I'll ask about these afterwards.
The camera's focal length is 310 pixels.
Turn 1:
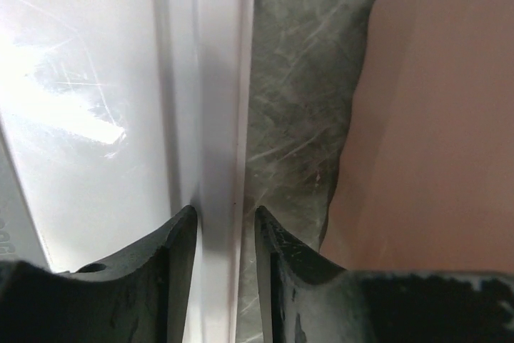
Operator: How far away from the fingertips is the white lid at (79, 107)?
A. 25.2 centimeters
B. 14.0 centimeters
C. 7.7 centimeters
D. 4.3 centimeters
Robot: C.
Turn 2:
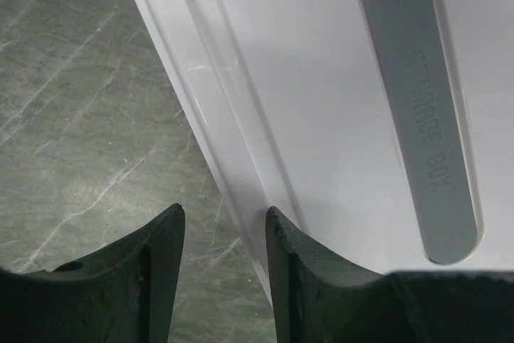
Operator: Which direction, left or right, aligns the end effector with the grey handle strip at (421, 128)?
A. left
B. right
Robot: B.
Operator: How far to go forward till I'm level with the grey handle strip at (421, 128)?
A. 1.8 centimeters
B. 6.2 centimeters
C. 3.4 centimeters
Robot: C.
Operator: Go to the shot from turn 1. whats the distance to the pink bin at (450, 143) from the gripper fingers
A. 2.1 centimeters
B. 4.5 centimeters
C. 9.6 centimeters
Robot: C.
